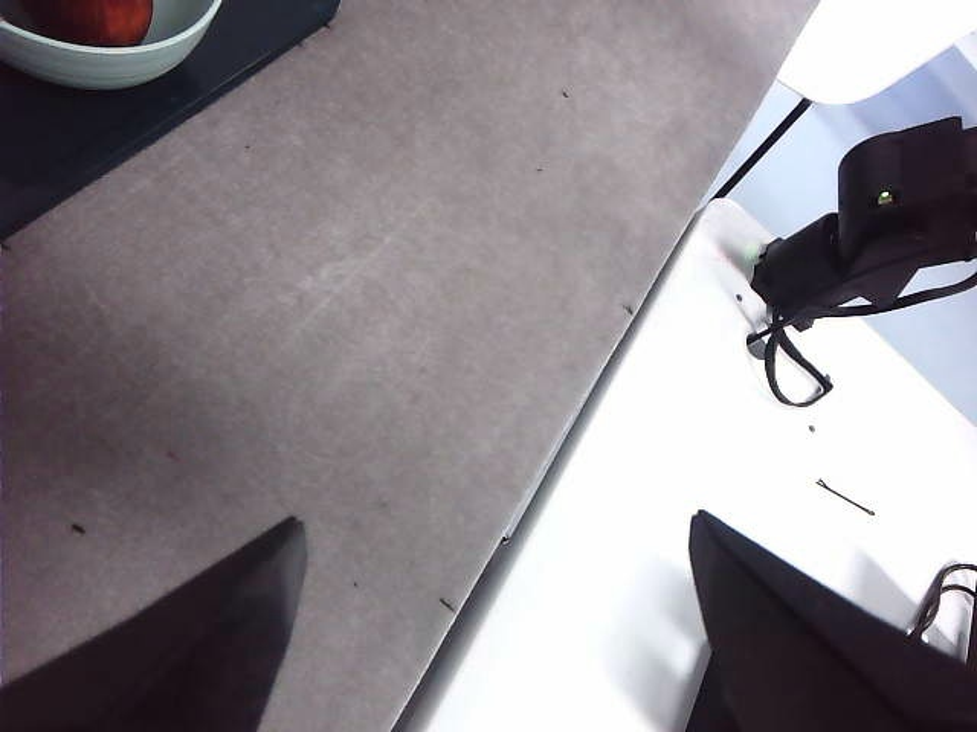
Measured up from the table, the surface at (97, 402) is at 0.000 m.
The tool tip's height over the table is 0.208 m.
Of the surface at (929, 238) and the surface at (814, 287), the surface at (929, 238) is higher.
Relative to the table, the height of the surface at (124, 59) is 0.048 m.
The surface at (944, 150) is 0.157 m above the table.
